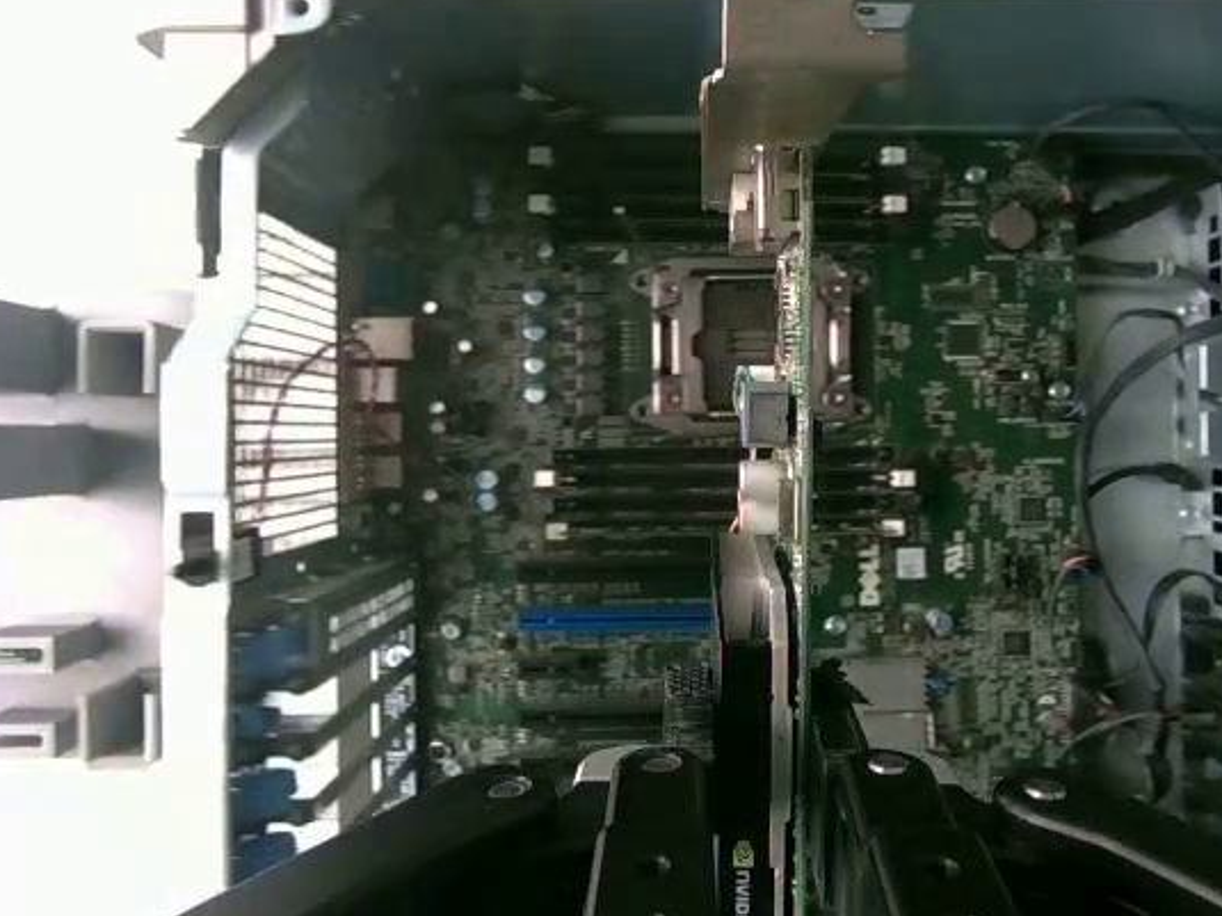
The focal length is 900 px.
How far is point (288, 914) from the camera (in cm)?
7.6
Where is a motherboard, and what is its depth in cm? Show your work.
Pixel: (590, 320)
Opposite edges: (402, 454), (1069, 465)
Apparent size = √((1069 − 402)² + (465 − 454)²) = 667 px
Actual size ≈ 28.6 cm
Depth = focal length × actual size ÷ apparent size = 900 × 28.6 ÷ 667 = 38.6 cm
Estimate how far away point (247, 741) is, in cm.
26.5
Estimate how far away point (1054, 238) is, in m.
0.392
